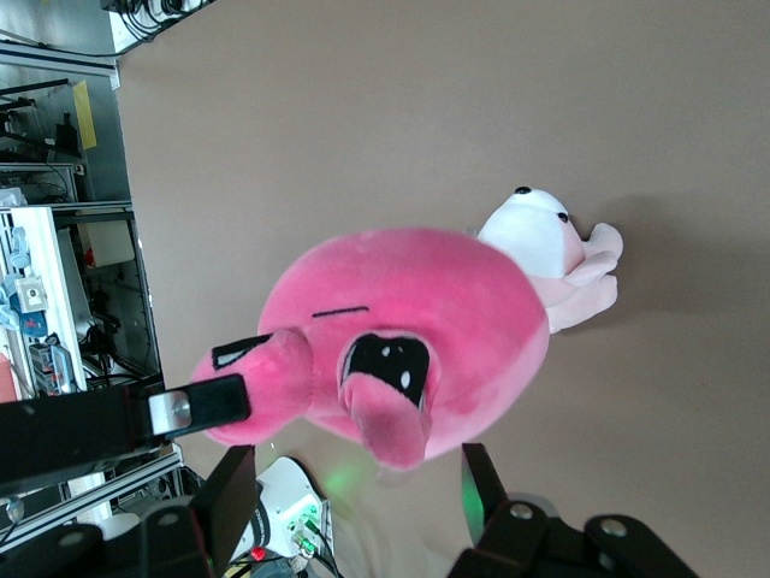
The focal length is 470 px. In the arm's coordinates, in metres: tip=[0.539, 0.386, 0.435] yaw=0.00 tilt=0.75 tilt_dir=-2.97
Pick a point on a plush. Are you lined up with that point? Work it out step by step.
Plush: at (402, 337)
Where the gripper would land if lowered straight down: (373, 450)
Error right in the picture ≈ -0.004 m
Error up in the picture ≈ 0.037 m
Picture right, in the arm's axes = (cos(yaw), sin(yaw)) = (cos(0.00), sin(0.00)) = (1.000, 0.000)
Picture up, in the arm's axes = (-sin(yaw), cos(yaw)) = (0.000, 1.000)
Move = error right · picture right + error up · picture up = -0.004 · (1.000, 0.000) + 0.037 · (0.000, 1.000) = (-0.004, 0.037) m
Target = tip + move = (0.539, 0.386) + (-0.004, 0.037) = (0.535, 0.423) m
Length of the move = √((-0.004)² + 0.037²) = 0.037 m
Lined up (within 0.02 m)? 0.037 ≥ 0.02, so no
